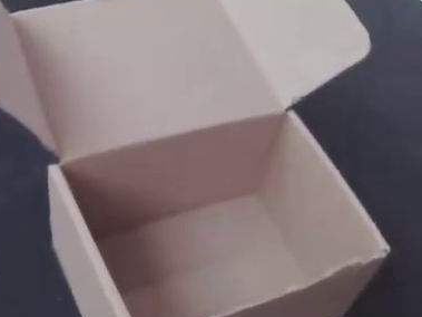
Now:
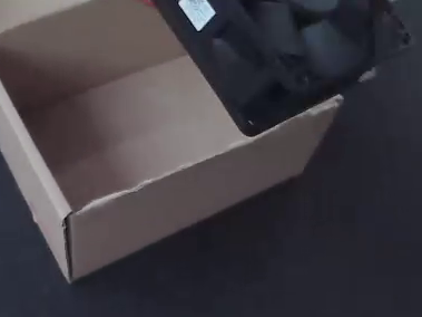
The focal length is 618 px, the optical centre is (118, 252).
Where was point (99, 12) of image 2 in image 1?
[173, 148]
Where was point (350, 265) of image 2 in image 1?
out of view
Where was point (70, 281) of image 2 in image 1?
out of view
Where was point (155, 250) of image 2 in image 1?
out of view
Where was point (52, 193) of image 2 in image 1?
out of view
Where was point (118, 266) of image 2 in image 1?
out of view
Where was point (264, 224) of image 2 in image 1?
out of view
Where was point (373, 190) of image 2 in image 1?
out of view
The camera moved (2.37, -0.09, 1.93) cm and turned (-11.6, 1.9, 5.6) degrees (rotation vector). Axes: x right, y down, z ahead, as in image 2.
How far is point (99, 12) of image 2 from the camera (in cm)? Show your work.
Match in image 1: (173, 148)
Lens distortion: too large to triangulate
Estimated depth ≈ 34.9 cm
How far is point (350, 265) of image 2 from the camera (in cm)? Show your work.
Match in image 1: out of view, so can't triangulate
Estimated depth ≈ 37.7 cm
